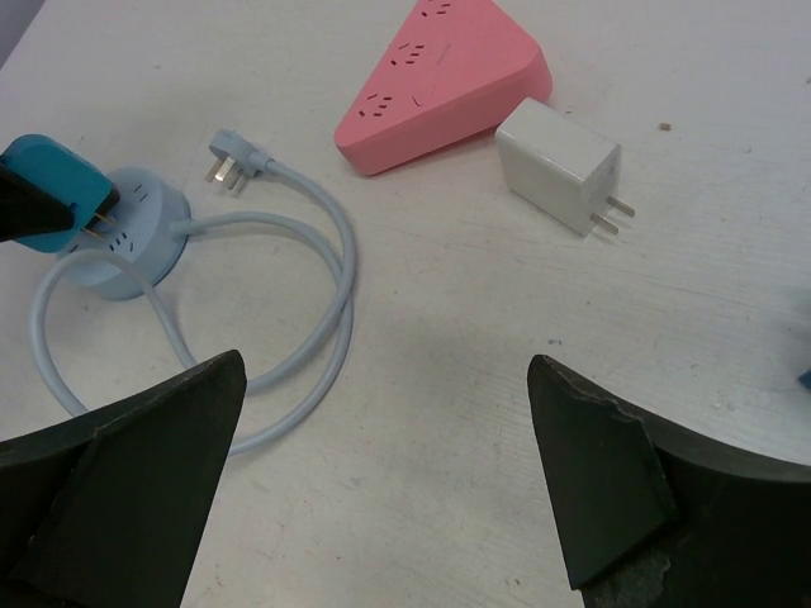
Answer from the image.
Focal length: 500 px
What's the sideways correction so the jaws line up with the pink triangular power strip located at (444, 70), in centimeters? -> 3 cm to the right
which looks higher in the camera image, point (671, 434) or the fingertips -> the fingertips
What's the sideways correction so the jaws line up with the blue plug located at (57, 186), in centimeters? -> 21 cm to the left
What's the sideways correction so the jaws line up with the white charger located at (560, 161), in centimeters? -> 8 cm to the right
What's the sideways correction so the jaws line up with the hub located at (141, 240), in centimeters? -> 18 cm to the left
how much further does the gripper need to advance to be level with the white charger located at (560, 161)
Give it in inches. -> 5 in
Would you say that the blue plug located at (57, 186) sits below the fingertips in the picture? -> no
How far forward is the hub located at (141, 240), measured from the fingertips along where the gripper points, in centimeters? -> 18 cm
